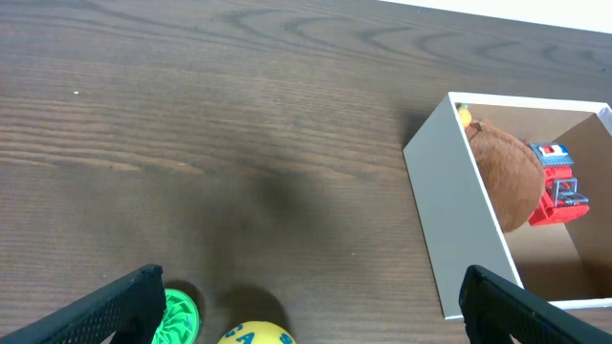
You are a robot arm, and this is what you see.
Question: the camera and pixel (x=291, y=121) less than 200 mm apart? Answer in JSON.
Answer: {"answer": false}

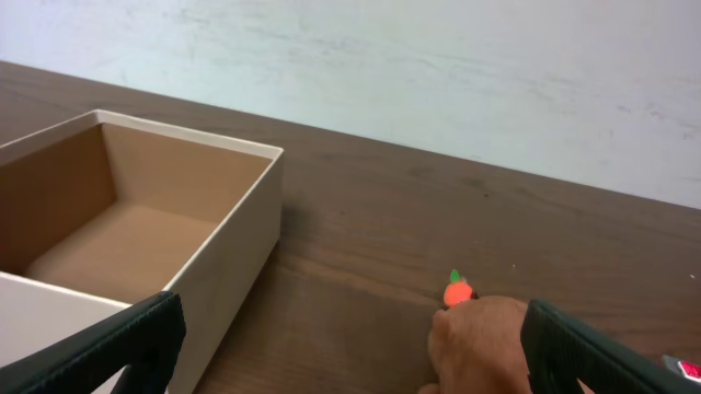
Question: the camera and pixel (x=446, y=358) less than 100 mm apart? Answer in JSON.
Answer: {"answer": false}

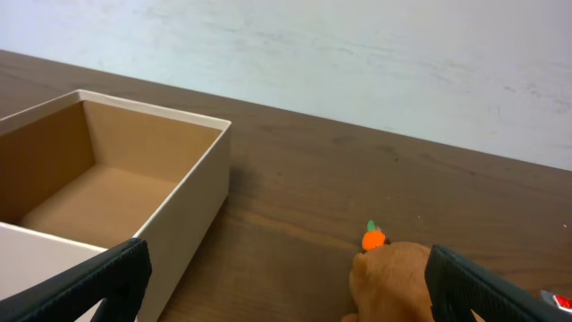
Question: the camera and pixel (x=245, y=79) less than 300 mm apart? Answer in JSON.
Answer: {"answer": false}

